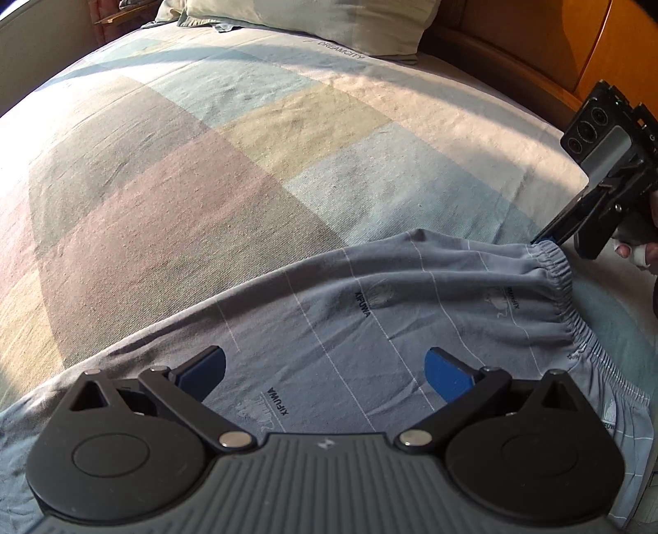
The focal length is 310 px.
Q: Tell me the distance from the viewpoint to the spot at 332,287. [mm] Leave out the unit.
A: 215
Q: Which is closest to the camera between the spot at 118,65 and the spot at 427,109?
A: spot at 427,109
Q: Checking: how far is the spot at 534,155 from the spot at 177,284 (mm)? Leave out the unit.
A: 449
